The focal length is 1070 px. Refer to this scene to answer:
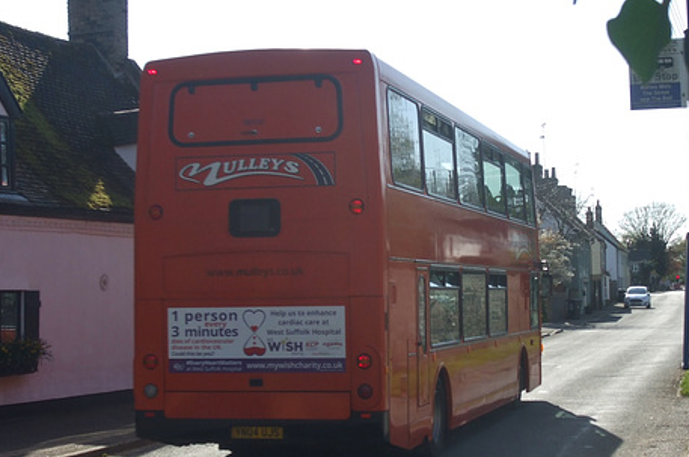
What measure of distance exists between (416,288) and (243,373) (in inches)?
86.8

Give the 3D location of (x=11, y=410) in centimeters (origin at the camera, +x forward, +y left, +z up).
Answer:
(1836, 562, -308)

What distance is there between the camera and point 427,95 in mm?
12862

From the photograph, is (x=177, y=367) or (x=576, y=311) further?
(x=576, y=311)

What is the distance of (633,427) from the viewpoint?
1574cm

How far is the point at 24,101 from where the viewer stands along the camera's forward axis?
895 inches

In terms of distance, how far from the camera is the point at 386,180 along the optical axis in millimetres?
10814

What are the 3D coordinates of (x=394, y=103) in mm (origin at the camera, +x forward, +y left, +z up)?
(11439, -530, 1333)

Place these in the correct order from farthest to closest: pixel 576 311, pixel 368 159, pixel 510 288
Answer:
pixel 576 311
pixel 510 288
pixel 368 159

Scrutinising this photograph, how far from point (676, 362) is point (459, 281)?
17686mm

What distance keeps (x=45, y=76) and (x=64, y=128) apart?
75.7 inches

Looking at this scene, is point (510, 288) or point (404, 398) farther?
point (510, 288)

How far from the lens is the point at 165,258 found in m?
11.2

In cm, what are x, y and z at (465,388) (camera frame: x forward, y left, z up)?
(1397, -157, -209)

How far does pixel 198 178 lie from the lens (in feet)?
36.4

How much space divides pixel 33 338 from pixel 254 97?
378 inches

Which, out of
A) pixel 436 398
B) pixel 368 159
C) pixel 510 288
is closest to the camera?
pixel 368 159

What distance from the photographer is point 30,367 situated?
60.4 feet

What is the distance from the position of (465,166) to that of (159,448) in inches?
221

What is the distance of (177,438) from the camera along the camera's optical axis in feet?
36.2

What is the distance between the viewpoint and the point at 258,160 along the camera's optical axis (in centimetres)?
1091

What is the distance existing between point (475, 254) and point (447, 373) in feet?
7.18

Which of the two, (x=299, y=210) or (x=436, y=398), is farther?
(x=436, y=398)
